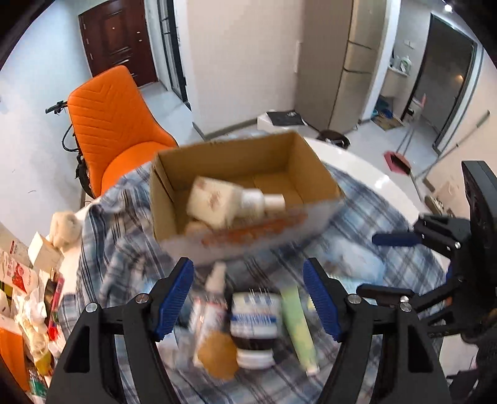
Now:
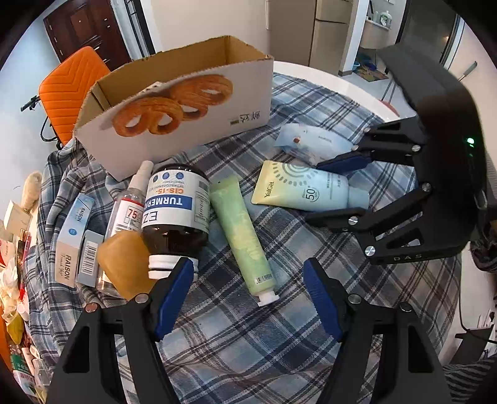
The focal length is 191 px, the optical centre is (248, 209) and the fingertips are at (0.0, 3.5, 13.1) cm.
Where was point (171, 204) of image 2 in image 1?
[263, 322]
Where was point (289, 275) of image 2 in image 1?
[325, 354]
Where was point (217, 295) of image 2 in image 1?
[278, 367]
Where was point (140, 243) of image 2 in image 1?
[229, 341]
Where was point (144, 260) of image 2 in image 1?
[232, 353]
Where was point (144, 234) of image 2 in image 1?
[235, 336]
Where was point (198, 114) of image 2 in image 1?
[274, 234]
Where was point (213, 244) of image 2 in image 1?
[281, 338]
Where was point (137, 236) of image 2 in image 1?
[226, 336]
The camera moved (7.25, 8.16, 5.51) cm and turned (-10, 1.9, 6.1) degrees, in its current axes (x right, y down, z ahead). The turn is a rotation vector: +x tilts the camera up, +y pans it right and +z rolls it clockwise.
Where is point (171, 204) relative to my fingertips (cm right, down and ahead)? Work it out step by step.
In image 1: (263, 322)
Lens distortion: too large to triangulate
Depth ≈ 12.3 cm
Right of the camera ≈ -5.2 cm
Down from the camera ≈ -0.4 cm
From the fingertips = (right, down, depth) - fingertips = (-5.2, -0.4, 12.3) - (0.0, 3.5, 13.1) = (-5.2, -3.9, -0.8) cm
Would closing now pinch that exact spot? no
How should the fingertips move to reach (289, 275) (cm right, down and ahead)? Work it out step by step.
In image 1: (325, 354)
Lens distortion: too large to triangulate
Depth ≈ 14.9 cm
Right of the camera ≈ 3.4 cm
Down from the camera ≈ 5.4 cm
From the fingertips = (right, down, depth) - fingertips = (3.4, 5.4, 14.9) - (0.0, 3.5, 13.1) = (3.4, 1.9, 1.8) cm
Would closing now pinch that exact spot? no
